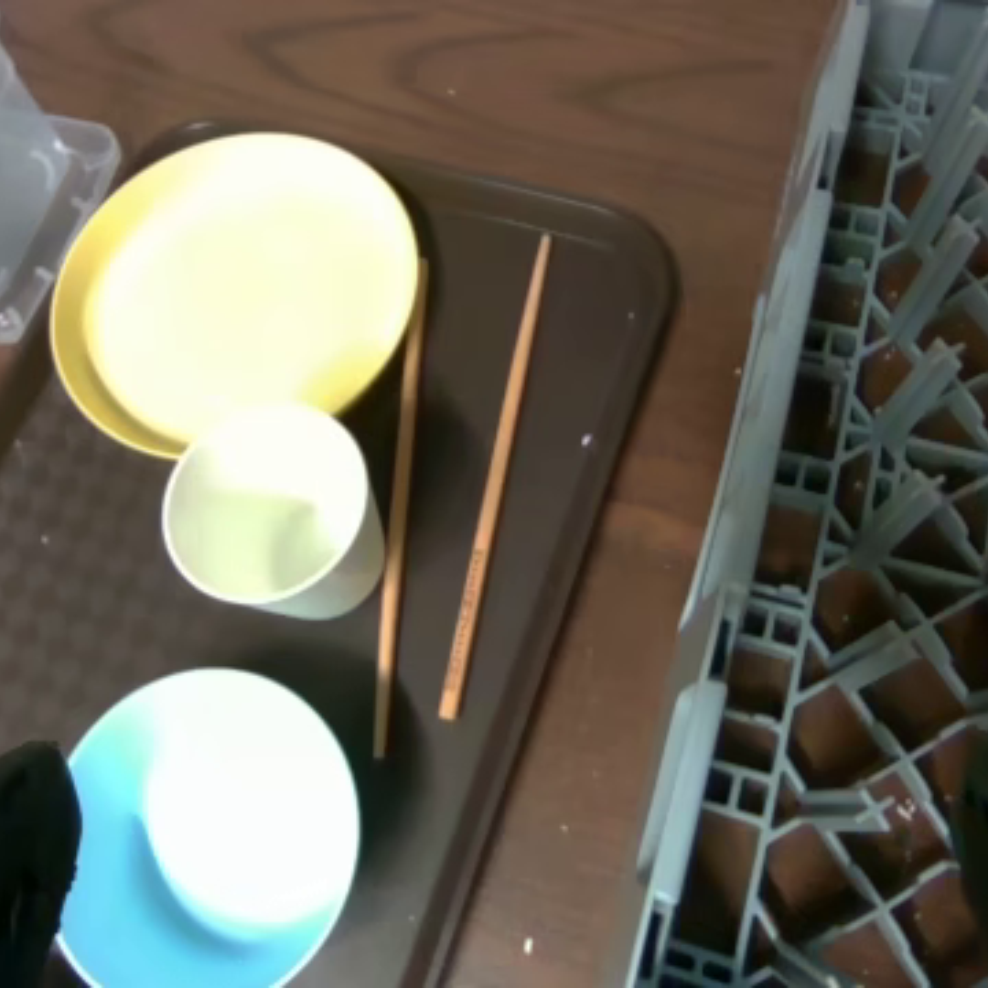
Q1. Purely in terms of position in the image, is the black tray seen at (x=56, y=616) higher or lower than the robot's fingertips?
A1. Higher

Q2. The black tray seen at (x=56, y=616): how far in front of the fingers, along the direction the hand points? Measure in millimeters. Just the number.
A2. 272

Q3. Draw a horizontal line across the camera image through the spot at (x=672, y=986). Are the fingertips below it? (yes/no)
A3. No

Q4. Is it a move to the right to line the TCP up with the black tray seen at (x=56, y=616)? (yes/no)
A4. No

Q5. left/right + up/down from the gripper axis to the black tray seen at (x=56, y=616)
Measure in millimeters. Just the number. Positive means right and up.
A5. -203, -150

